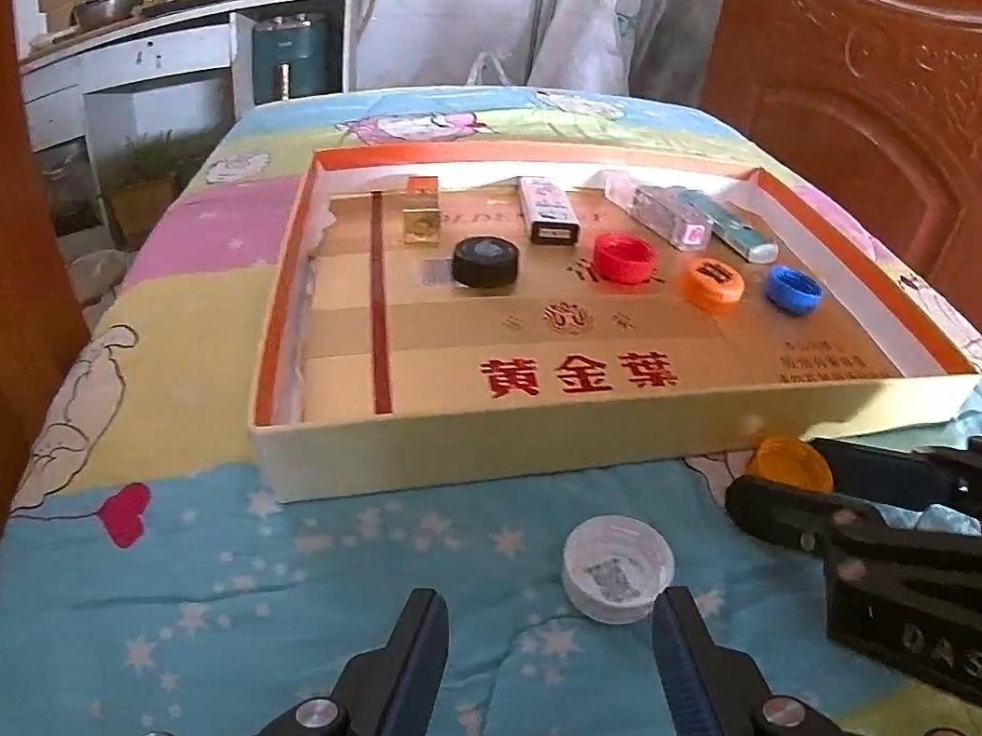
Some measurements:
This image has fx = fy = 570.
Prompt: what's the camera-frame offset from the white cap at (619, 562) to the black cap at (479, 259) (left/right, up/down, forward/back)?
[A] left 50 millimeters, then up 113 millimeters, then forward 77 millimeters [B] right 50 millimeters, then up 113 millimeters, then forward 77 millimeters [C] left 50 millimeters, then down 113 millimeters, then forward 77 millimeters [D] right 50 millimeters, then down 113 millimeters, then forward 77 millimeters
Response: A

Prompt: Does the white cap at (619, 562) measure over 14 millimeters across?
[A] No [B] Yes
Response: B

